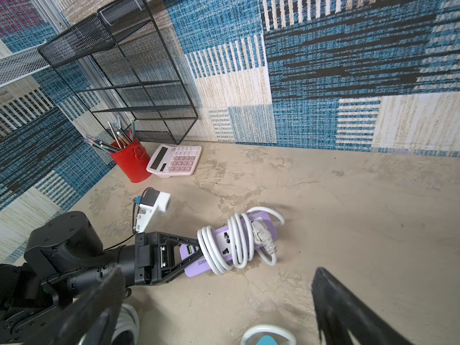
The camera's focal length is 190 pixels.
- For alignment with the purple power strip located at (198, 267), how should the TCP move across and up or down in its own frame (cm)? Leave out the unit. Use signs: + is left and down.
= +3, +17
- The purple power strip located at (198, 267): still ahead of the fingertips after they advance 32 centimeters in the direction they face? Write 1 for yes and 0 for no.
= 0
